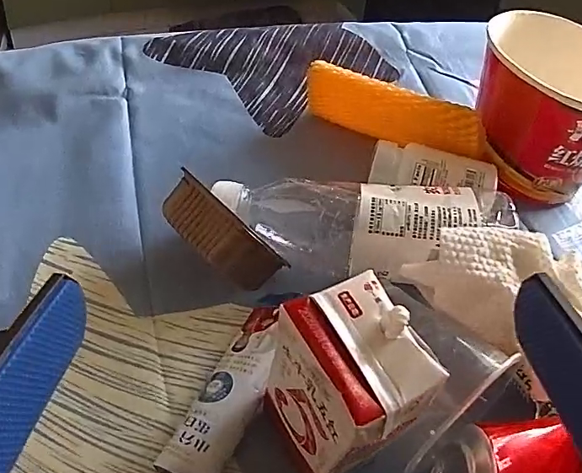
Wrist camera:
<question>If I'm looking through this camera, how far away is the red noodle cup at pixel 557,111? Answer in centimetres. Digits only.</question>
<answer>29.7</answer>
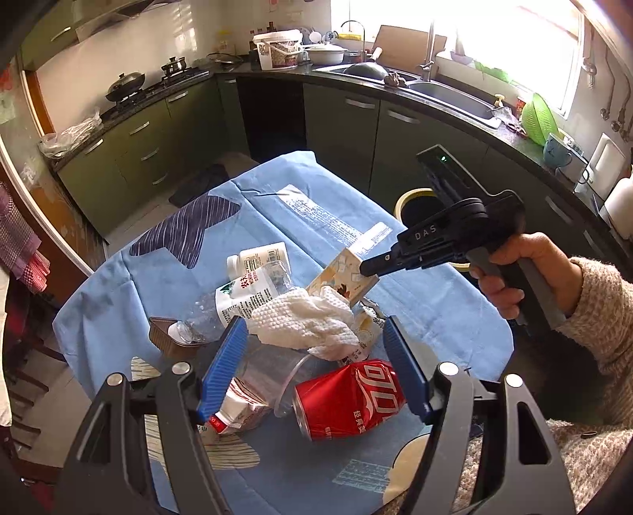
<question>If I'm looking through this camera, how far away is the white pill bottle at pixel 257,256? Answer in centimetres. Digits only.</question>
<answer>31.4</answer>
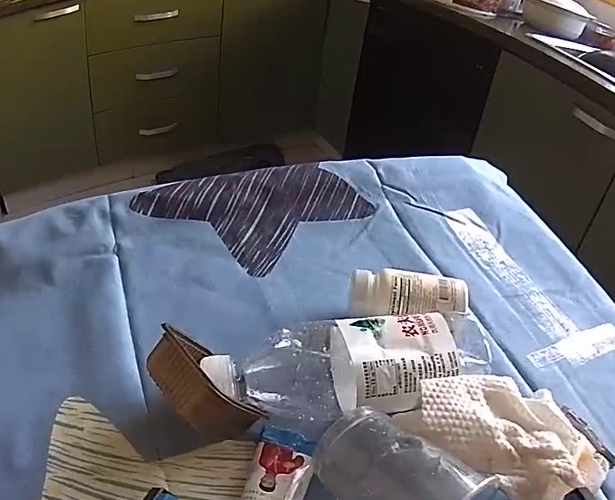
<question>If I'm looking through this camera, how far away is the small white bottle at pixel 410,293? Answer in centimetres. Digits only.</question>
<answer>34.5</answer>
